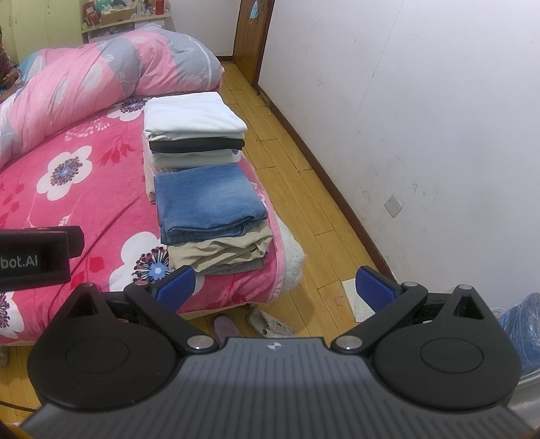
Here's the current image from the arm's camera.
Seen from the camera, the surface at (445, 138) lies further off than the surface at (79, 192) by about 16.7 centimetres.
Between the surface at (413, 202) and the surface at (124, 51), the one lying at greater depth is the surface at (413, 202).
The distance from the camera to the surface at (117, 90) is 80.5 centimetres.
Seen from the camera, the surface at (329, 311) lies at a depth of 107.7 centimetres.
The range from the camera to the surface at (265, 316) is 96.1 centimetres.
